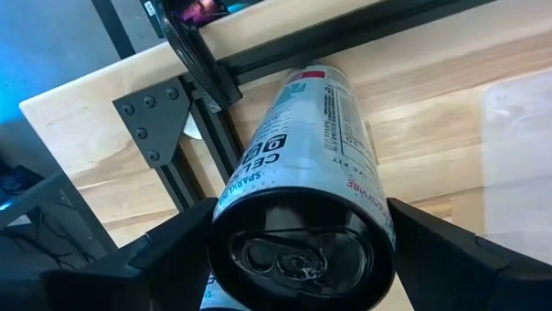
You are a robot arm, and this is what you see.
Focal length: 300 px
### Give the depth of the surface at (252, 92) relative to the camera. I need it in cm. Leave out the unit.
22.8

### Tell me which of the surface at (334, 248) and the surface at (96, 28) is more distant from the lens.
surface at (96, 28)

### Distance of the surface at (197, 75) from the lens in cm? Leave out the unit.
18.9

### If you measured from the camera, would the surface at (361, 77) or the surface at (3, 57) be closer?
surface at (361, 77)

